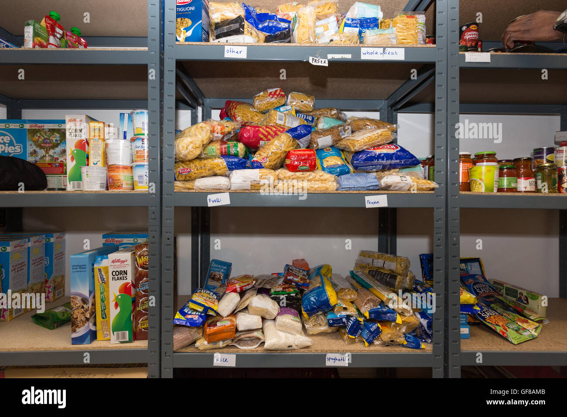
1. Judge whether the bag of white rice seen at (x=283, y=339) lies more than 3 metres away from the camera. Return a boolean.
false
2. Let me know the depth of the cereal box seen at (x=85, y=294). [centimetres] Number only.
121
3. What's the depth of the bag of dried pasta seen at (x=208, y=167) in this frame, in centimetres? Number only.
128
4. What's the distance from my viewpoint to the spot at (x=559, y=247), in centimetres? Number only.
178
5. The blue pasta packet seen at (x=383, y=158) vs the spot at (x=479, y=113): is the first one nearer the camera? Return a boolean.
true
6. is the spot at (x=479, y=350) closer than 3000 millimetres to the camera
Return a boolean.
true
